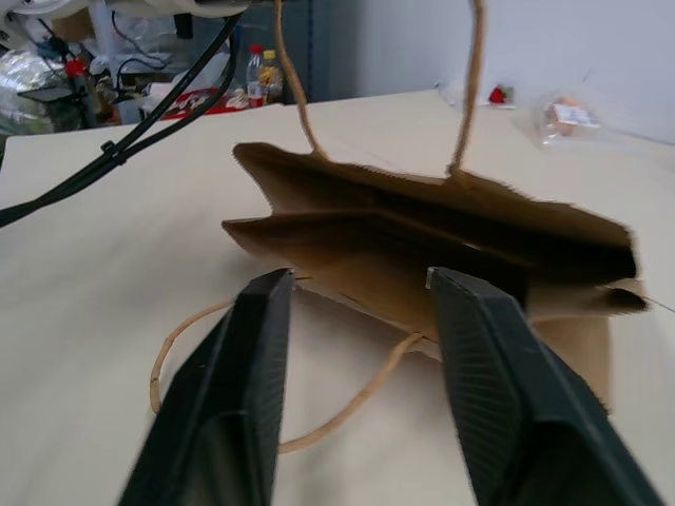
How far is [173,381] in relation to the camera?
0.063m

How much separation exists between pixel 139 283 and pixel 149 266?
0.063 feet

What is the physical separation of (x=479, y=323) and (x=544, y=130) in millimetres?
672

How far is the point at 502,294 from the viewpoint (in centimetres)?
7.6

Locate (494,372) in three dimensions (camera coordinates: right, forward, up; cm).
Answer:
(2.4, 6.2, -1.9)

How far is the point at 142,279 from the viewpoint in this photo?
0.959 feet

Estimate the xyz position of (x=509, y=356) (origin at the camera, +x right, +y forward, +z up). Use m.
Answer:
(0.026, 0.061, -0.016)

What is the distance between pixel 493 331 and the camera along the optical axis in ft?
0.215

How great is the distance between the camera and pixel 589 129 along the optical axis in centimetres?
62.3

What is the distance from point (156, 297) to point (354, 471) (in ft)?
0.567

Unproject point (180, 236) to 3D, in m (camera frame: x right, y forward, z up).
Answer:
(-0.123, 0.340, 0.011)

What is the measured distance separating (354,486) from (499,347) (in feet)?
0.456

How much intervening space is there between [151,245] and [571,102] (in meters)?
0.668

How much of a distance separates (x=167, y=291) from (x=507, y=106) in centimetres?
72.2

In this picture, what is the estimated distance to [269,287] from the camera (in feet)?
0.265

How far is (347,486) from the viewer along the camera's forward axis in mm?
173

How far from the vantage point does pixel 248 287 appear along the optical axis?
81 mm

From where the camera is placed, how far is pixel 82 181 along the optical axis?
24.0 cm
